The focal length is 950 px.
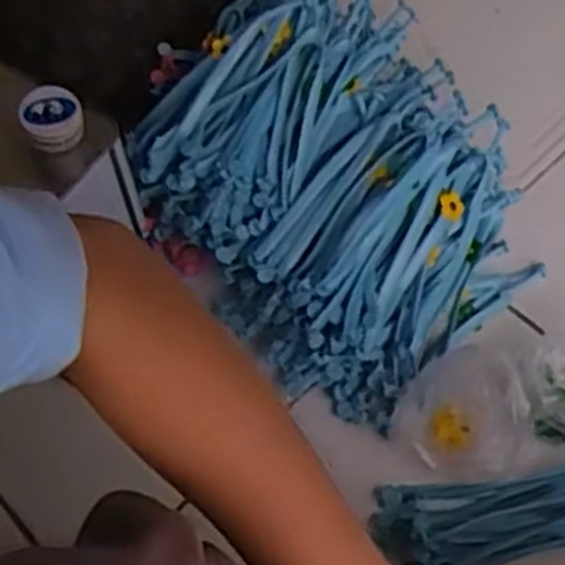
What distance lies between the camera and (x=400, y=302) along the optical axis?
28.69 inches

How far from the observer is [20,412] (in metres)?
0.81

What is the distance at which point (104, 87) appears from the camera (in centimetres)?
79.1

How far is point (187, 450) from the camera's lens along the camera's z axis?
37.1 centimetres

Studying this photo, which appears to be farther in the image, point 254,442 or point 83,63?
point 83,63

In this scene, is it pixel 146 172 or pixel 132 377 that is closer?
pixel 132 377

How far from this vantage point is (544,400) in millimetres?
690

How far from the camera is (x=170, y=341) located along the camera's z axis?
1.221 feet

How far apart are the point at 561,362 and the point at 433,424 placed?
4.11 inches

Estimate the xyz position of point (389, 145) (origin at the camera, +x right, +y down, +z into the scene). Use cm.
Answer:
(8.2, -10.5, 72.0)

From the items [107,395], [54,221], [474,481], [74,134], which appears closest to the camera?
[54,221]

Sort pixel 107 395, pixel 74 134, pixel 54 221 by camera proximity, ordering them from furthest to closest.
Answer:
1. pixel 74 134
2. pixel 107 395
3. pixel 54 221

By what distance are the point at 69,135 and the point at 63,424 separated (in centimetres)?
32.7

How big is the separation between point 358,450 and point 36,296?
17.69 inches

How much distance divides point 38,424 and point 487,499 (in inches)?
14.84

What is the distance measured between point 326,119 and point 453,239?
0.444 ft

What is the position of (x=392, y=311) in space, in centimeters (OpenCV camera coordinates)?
(8.4, 2.2, 72.7)

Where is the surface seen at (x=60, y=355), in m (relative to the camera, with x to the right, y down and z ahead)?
(-0.077, 0.025, 0.334)

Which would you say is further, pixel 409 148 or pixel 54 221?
pixel 409 148

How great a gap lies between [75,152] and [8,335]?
290 millimetres

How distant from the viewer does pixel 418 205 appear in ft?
2.31

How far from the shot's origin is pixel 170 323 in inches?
14.69

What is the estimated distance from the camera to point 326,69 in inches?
28.74
